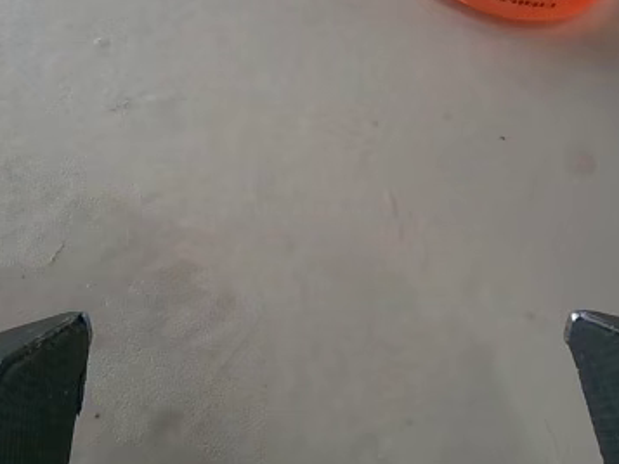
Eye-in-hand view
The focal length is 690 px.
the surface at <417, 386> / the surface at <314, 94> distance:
7.5 centimetres
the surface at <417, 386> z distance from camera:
12.6 centimetres
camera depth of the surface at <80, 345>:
9.2 centimetres
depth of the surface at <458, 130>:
16.7 centimetres
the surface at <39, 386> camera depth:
7.8 centimetres
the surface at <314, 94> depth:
16.5 centimetres
